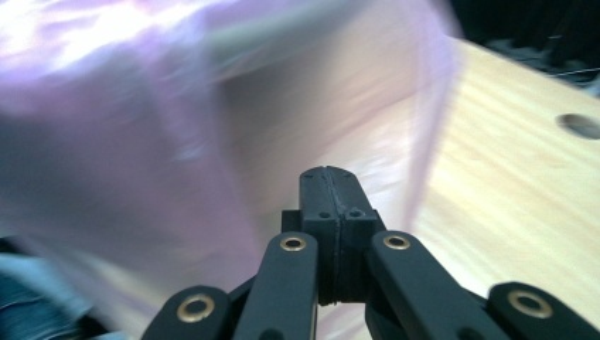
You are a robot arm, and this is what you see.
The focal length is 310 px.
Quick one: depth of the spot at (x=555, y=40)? About 1723mm
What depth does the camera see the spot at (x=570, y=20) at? About 1612mm
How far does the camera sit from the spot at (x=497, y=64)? About 470mm
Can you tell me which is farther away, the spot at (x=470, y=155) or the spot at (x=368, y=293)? The spot at (x=470, y=155)
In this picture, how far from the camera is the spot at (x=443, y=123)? About 368mm
